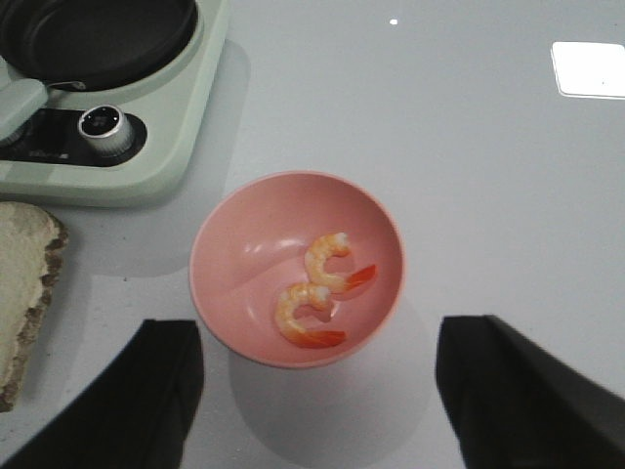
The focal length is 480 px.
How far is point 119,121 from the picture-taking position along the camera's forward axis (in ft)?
1.10

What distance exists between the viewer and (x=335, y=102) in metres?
0.44

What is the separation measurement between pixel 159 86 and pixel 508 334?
350 mm

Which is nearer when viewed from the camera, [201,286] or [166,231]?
[201,286]

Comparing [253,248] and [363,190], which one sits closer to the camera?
[363,190]

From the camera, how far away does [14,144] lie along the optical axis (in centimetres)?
35.4

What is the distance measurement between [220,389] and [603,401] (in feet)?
0.91

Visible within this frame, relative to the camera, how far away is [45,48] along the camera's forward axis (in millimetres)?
410

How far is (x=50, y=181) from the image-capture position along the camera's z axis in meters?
0.34

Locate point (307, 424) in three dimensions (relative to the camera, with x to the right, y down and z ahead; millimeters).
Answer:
(-2, 127, 305)

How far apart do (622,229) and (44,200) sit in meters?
0.43

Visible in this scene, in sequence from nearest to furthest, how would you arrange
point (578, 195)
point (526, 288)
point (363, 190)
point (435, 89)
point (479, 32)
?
point (363, 190), point (526, 288), point (578, 195), point (435, 89), point (479, 32)

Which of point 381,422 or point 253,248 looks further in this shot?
point 253,248

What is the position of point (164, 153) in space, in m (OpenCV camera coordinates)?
(-0.104, -0.050, 0.346)

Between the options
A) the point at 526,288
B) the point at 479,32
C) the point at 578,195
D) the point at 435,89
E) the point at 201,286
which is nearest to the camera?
the point at 201,286

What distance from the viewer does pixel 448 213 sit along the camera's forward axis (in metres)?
0.38

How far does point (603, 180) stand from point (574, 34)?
6.92 inches

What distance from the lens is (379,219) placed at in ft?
1.05

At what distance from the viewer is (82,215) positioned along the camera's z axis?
0.39 metres

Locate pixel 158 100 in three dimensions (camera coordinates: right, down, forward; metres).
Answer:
(-0.117, -0.095, 0.373)

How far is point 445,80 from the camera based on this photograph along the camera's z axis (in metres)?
0.45

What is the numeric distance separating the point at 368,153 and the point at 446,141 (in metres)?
0.07

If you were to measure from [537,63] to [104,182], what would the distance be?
0.40m
